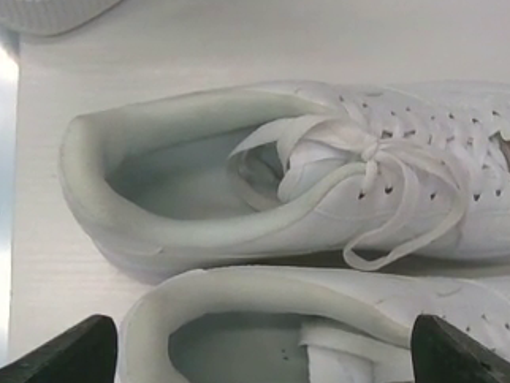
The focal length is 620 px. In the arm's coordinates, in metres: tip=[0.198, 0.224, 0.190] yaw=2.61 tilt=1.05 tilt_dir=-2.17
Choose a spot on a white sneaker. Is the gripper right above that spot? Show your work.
White sneaker: pixel (270, 360)
Where the gripper would land: (227, 347)
Error right in the picture ≈ 0.021 m
Error up in the picture ≈ -0.005 m
Picture right, in the arm's axes = (cos(yaw), sin(yaw)) = (cos(2.61), sin(2.61)) = (-0.862, 0.507)
Picture up, in the arm's axes = (-sin(yaw), cos(yaw)) = (-0.507, -0.862)
Move = error right * picture right + error up * picture up = 0.021 * (-0.862, 0.507) + (-0.005) * (-0.507, -0.862) = (-0.016, 0.015) m
Target = tip + move = (0.198, 0.224) + (-0.016, 0.015) = (0.182, 0.239) m
Length of the move = sqrt((-0.016)^2 + 0.015^2) = 0.022 m
Lined up (within 0.02 m)? 0.022 >= 0.02, so no
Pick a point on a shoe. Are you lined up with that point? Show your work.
Shoe: pixel (442, 170)
Where the gripper would land: (227, 347)
Error right in the picture ≈ 0.082 m
Error up in the picture ≈ 0.070 m
Picture right, in the arm's axes = (cos(yaw), sin(yaw)) = (cos(2.61), sin(2.61)) = (-0.862, 0.507)
Picture up, in the arm's axes = (-sin(yaw), cos(yaw)) = (-0.507, -0.862)
Move = error right * picture right + error up * picture up = 0.082 * (-0.862, 0.507) + 0.070 * (-0.507, -0.862) = (-0.106, -0.019) m
Target = tip + move = (0.198, 0.224) + (-0.106, -0.019) = (0.092, 0.205) m
Length of the move = sqrt((-0.106)^2 + (-0.019)^2) = 0.108 m
Lined up (within 0.02 m)? 0.108 >= 0.02, so no
